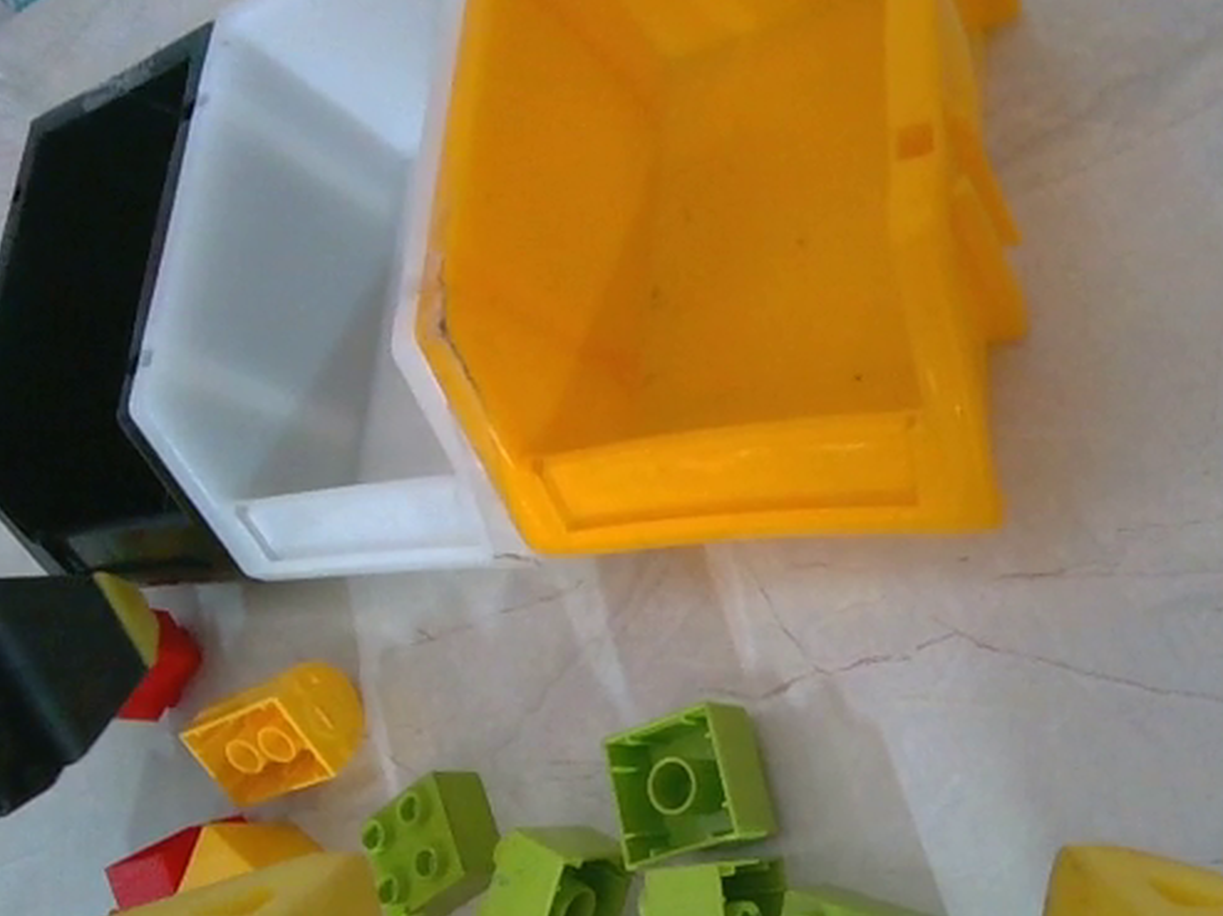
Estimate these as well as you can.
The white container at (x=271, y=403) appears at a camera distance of 316mm.
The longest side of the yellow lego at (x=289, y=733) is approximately 55mm.
